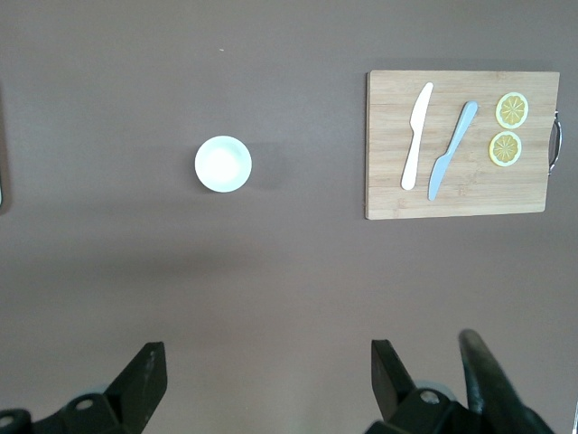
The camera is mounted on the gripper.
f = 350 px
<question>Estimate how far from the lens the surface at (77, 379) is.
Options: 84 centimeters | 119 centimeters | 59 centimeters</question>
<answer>59 centimeters</answer>
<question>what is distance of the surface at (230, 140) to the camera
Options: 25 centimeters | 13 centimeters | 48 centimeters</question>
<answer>48 centimeters</answer>
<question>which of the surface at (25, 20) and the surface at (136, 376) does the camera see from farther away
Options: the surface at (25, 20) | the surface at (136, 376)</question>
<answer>the surface at (25, 20)</answer>
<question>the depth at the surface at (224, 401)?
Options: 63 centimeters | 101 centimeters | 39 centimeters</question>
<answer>63 centimeters</answer>
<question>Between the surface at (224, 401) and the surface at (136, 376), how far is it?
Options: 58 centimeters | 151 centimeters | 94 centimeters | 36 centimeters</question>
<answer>58 centimeters</answer>
